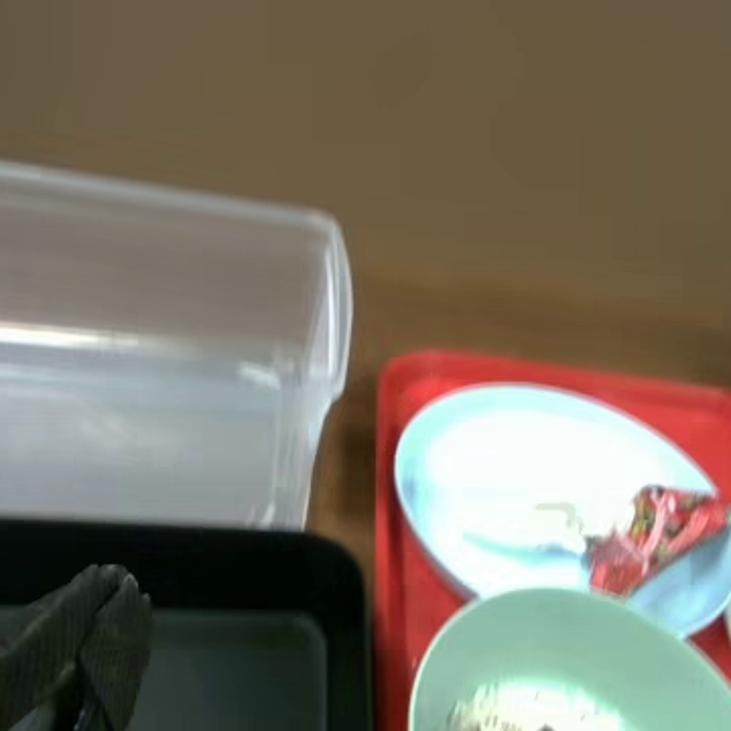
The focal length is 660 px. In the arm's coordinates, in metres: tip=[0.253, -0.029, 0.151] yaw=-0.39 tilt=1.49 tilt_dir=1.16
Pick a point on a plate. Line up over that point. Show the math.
Plate: pixel (504, 488)
Going straight down, the gripper lands: below the picture
Error right in the picture ≈ 0.060 m
Error up in the picture ≈ 0.213 m
Picture right, in the arm's axes = (cos(yaw), sin(yaw)) = (cos(-0.39), sin(-0.39)) = (0.925, -0.380)
Picture up, in the arm's axes = (-sin(yaw), cos(yaw)) = (0.380, 0.925)
Move = error right * picture right + error up * picture up = 0.060 * (0.925, -0.380) + 0.213 * (0.380, 0.925) = (0.136, 0.174) m
Goal = tip + move = (0.253, -0.029) + (0.136, 0.174) = (0.389, 0.145) m
Distance to move = sqrt(0.136^2 + 0.174^2) = 0.221 m
Lined up before moving (within 0.02 m)? 0.221 >= 0.02, so no
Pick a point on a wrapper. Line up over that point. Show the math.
Wrapper: pixel (658, 533)
Going straight down, the gripper lands: below the picture
Error right in the picture ≈ 0.137 m
Error up in the picture ≈ 0.183 m
Picture right, in the arm's axes = (cos(yaw), sin(yaw)) = (cos(-0.39), sin(-0.39)) = (0.925, -0.380)
Picture up, in the arm's axes = (-sin(yaw), cos(yaw)) = (0.380, 0.925)
Move = error right * picture right + error up * picture up = 0.137 * (0.925, -0.380) + 0.183 * (0.380, 0.925) = (0.196, 0.117) m
Goal = tip + move = (0.253, -0.029) + (0.196, 0.117) = (0.449, 0.088) m
Distance to move = sqrt(0.196^2 + 0.117^2) = 0.228 m
Lined up before moving (within 0.02 m)? 0.228 >= 0.02, so no
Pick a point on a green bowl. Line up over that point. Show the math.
Green bowl: pixel (567, 650)
Going straight down, the gripper lands: below the picture
Error right in the picture ≈ 0.081 m
Error up in the picture ≈ 0.111 m
Picture right, in the arm's axes = (cos(yaw), sin(yaw)) = (cos(-0.39), sin(-0.39)) = (0.925, -0.380)
Picture up, in the arm's axes = (-sin(yaw), cos(yaw)) = (0.380, 0.925)
Move = error right * picture right + error up * picture up = 0.081 * (0.925, -0.380) + 0.111 * (0.380, 0.925) = (0.117, 0.072) m
Goal = tip + move = (0.253, -0.029) + (0.117, 0.072) = (0.370, 0.043) m
Distance to move = sqrt(0.117^2 + 0.072^2) = 0.137 m
Lined up before moving (within 0.02 m)? 0.137 >= 0.02, so no
